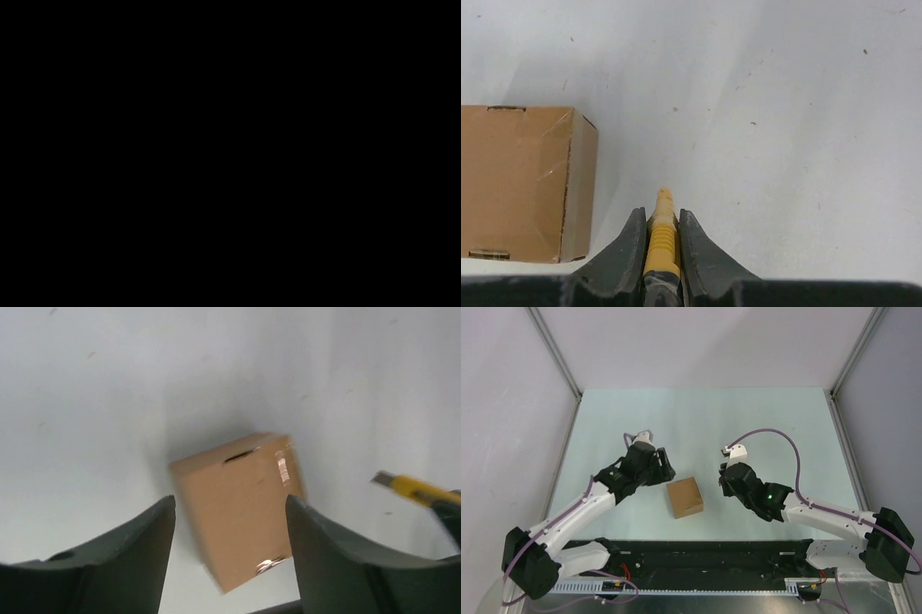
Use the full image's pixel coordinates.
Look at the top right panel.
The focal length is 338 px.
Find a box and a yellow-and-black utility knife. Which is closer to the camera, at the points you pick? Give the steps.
Box: pixel (500, 181), depth ≈ 23.7 cm
Yellow-and-black utility knife: pixel (662, 229), depth ≈ 11.5 cm
Depths: 11.5 < 23.7
Answer: yellow-and-black utility knife
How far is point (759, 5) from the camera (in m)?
0.30
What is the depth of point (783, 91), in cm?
28.7
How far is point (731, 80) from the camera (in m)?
0.29
